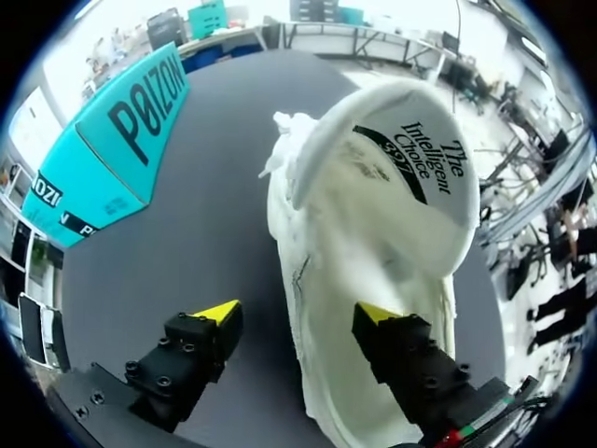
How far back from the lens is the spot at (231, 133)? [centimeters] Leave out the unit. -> 25.6
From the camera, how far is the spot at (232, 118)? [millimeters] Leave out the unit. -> 275
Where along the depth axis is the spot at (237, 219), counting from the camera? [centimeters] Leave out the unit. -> 19.4
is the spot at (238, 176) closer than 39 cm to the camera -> yes
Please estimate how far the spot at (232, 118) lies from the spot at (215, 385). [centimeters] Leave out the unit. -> 36.0
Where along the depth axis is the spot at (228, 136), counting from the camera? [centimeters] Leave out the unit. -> 25.3
